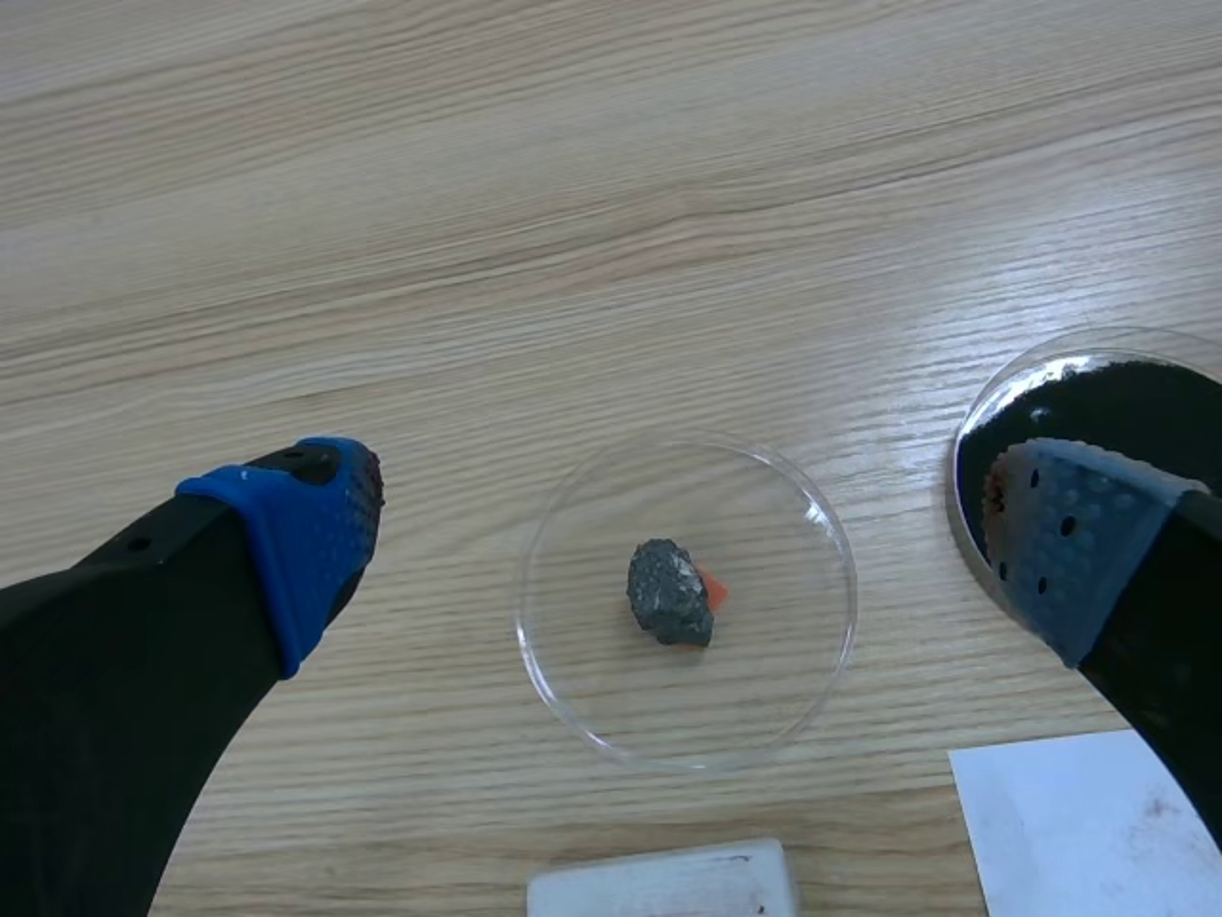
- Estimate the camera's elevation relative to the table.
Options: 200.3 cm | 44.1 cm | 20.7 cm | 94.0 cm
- 20.7 cm
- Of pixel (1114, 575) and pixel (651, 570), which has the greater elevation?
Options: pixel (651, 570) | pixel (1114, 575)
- pixel (1114, 575)
